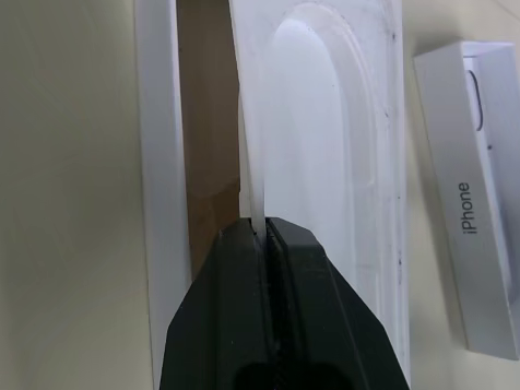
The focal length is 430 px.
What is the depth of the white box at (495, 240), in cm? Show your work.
Real size ~ 19.8 cm
Endpoints: (462, 41), (515, 358)
Apparent size = sqrt((515 - 462)**2 + (358 - 41)**2) = 321 px
Distance from the camera = focal length * real size / apparent size = 430 * 19.8 / 321 = 26.5 cm
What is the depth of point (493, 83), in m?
0.32
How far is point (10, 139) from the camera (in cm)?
10.6
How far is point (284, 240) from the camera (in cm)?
7.9
